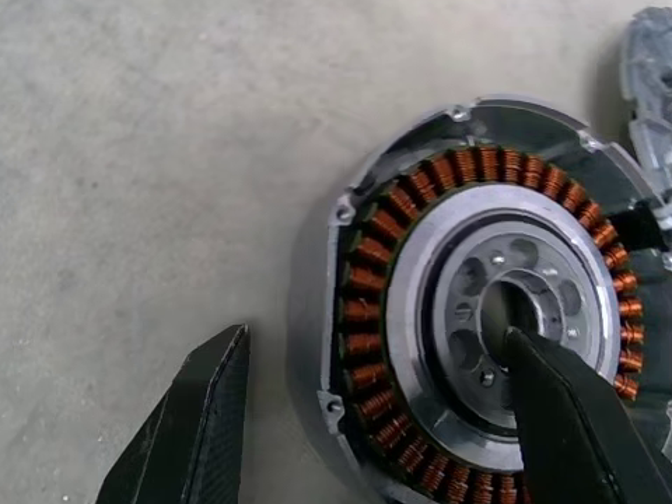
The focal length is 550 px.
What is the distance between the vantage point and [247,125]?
0.373 ft

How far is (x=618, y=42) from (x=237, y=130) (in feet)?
0.424

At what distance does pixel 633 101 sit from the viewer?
0.433 ft

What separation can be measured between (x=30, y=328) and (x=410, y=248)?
6.9cm

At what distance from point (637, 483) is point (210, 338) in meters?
0.071

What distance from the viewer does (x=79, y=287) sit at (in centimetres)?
9.5

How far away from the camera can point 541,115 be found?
0.386ft

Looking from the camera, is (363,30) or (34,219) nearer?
(34,219)

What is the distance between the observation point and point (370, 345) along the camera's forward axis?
99 millimetres

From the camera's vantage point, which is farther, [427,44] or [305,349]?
[427,44]

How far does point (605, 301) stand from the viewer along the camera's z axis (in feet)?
0.394

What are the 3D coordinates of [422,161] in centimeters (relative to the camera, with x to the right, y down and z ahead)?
(1.7, -1.8, 11.1)

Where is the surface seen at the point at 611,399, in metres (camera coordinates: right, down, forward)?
(0.039, 0.021, 0.079)

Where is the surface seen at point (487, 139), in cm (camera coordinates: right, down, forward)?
(3.2, -2.4, 12.0)

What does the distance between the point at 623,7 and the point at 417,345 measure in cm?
14.2

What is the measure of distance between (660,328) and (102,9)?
0.139m

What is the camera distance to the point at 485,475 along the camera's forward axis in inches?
4.11

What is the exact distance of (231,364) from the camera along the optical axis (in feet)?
0.286

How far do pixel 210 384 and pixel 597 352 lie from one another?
0.268ft

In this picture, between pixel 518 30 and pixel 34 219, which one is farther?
pixel 518 30

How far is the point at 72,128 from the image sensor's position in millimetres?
99
